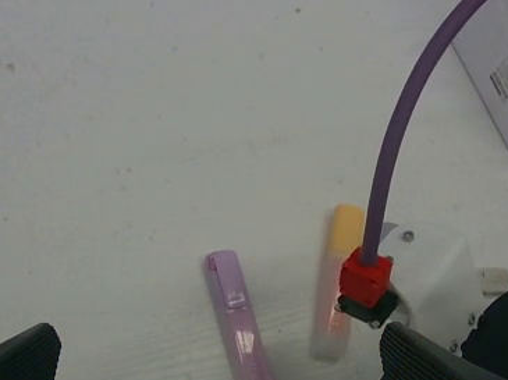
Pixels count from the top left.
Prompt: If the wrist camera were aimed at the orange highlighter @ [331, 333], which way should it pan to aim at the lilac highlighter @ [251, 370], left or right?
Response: left

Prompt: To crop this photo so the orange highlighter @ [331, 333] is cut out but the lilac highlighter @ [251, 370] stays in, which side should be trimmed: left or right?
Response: right

